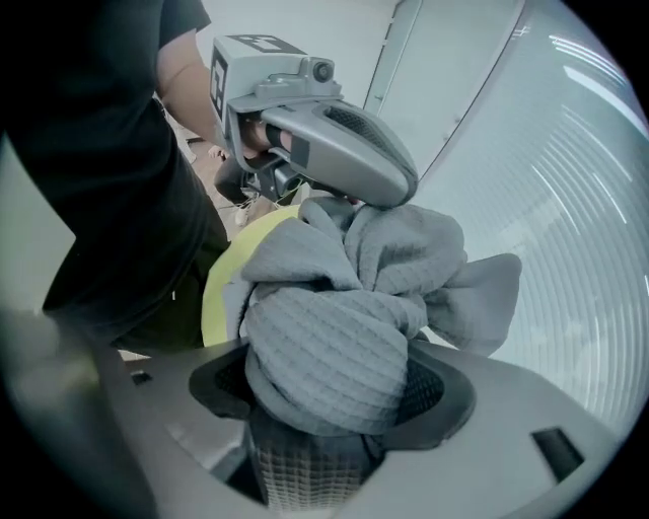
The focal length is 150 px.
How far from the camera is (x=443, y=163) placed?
0.52 meters

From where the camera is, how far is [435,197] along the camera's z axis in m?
0.59

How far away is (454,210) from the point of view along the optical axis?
484 millimetres

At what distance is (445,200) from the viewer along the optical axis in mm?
529

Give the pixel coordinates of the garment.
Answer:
(335, 345)

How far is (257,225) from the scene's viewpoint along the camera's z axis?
50.5cm

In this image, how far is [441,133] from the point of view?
1.568ft

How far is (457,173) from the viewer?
45.2 centimetres

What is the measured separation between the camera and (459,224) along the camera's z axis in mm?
462
